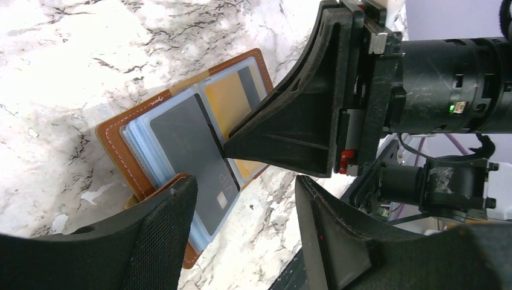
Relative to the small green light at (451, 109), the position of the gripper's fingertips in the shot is lower.
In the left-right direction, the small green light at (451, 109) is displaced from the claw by 11 centimetres right.
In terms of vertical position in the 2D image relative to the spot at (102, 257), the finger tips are further up.
